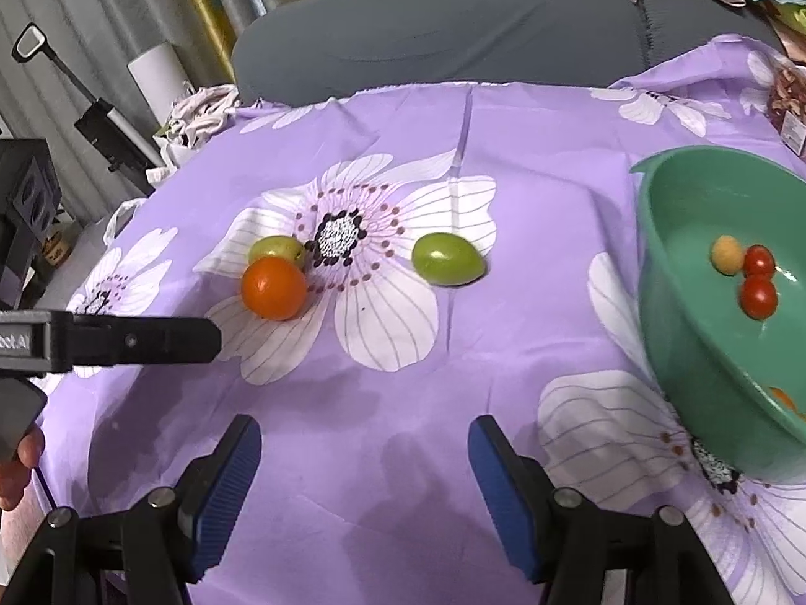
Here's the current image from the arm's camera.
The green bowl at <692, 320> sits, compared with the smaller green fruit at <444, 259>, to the right in the photo.
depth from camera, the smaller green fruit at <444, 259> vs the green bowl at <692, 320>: farther
